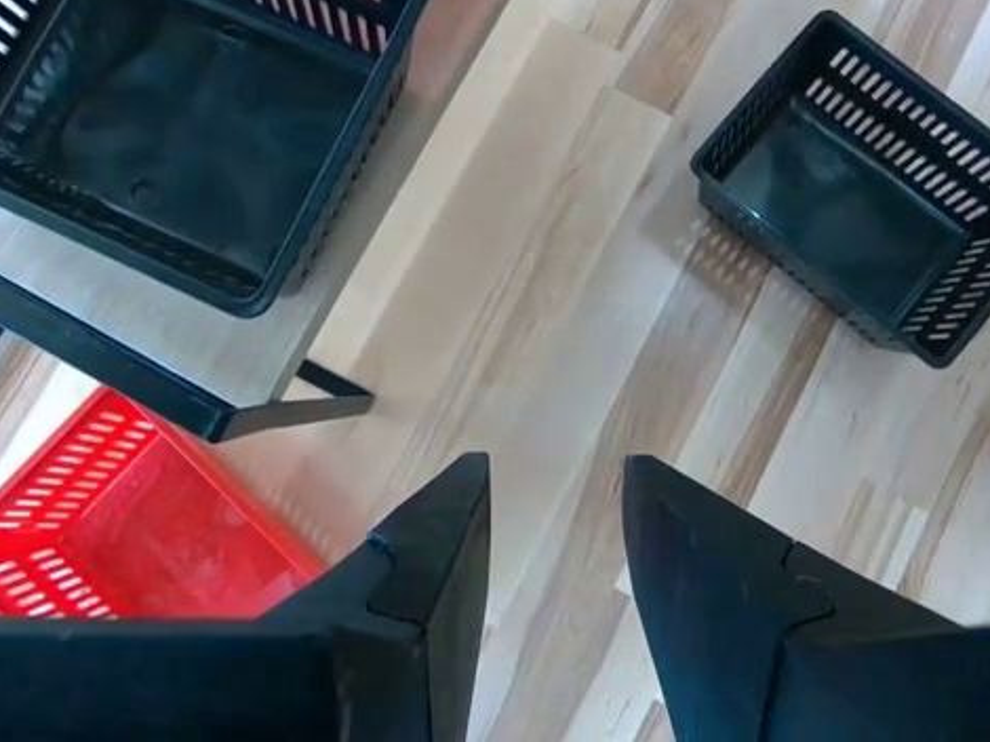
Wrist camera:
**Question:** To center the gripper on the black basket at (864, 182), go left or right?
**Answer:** Right.

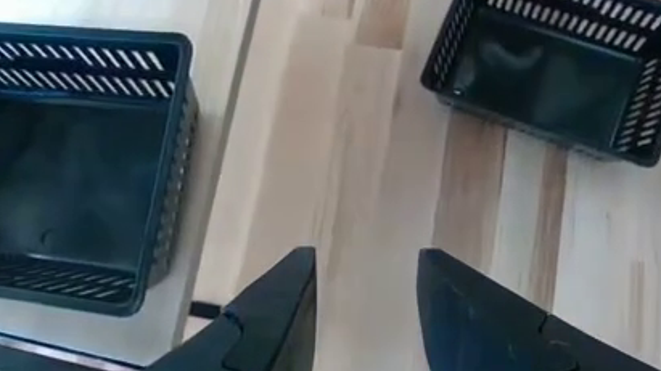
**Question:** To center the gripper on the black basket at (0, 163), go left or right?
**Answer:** Left.

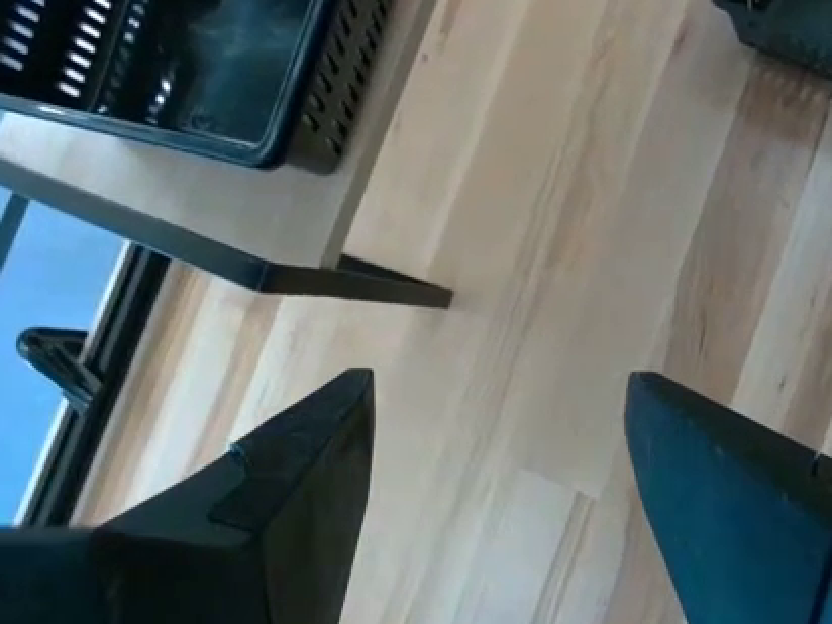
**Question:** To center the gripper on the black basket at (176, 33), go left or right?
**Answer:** Left.

